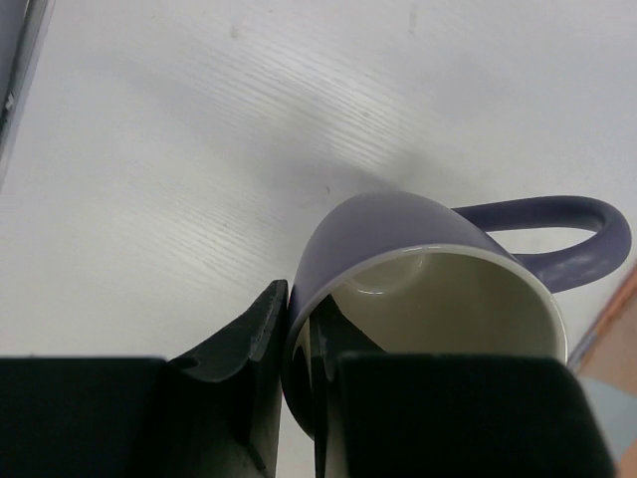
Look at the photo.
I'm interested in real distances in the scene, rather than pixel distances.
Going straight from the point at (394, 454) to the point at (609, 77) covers 31 centimetres.
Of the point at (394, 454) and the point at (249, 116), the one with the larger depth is the point at (249, 116).
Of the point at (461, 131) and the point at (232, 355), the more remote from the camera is the point at (461, 131).
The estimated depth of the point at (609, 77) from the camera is 25 centimetres.
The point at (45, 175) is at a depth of 26 centimetres.
